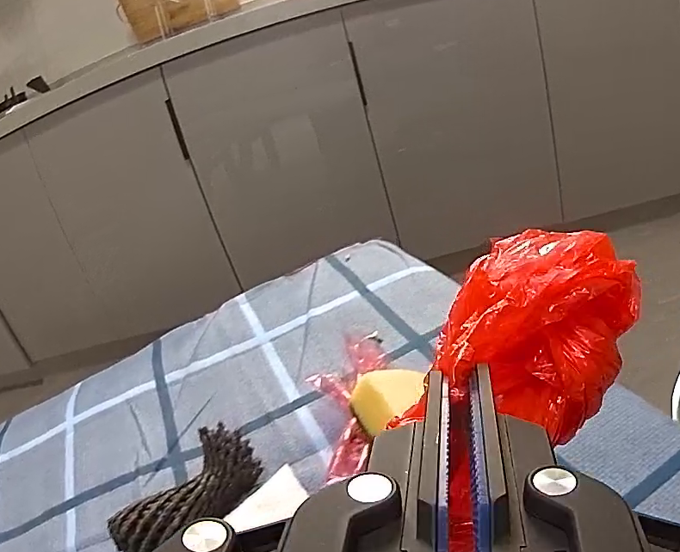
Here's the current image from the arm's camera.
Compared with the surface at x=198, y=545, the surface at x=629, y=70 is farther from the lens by 1004 millimetres.
